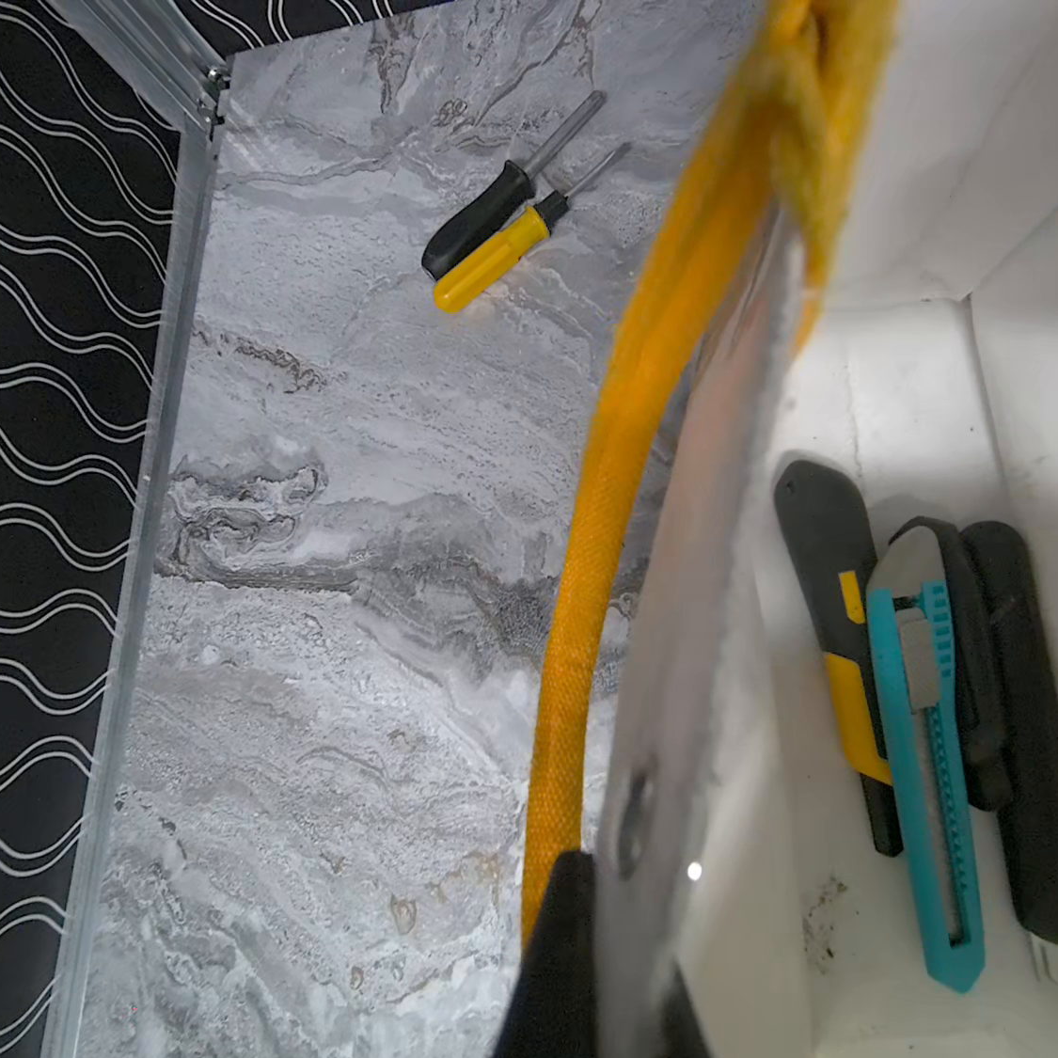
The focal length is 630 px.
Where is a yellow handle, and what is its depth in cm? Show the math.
Location: (497, 256)
Opposite edges: (437, 305), (541, 217)
Apparent size = sqrt((541 - 437)^2 + (305 - 217)^2) = 136 px
Real size ≈ 7.4 cm
Depth = focal length * real size / apparent size = 630 * 7.4 / 136 = 34.3 cm
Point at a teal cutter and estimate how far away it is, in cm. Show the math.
Location: (910, 601)
Opposite edges: (888, 763), (961, 756)
Apparent size = sqrt((961 - 888)^2 + (763 - 756)^2) = 73 px
Real size ≈ 2.7 cm
Depth = focal length * real size / apparent size = 630 * 2.7 / 73 = 23.3 cm
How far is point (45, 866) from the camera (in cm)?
35.0
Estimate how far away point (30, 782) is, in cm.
35.0
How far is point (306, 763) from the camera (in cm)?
32.7
